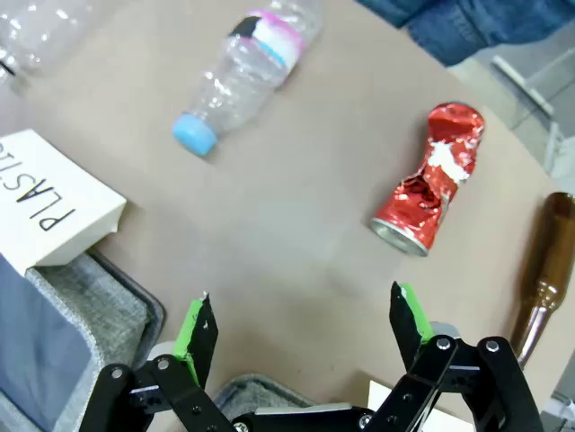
Distance of the small blue-capped bottle near (243,76) from the lens?

22.4 centimeters

Judging by depth only, is the dented shiny red can near (430,180) nearer to the viewer than point (347,85)?

yes

Is point (519,96) nearer the camera than point (211,125) is?

no

Please report the distance between the lens and point (60,407).

21.2 centimeters

Estimate the camera's range to point (320,268).

25.7 centimeters

How far is point (259,173) from me, looking through this camera?

25.9 centimeters

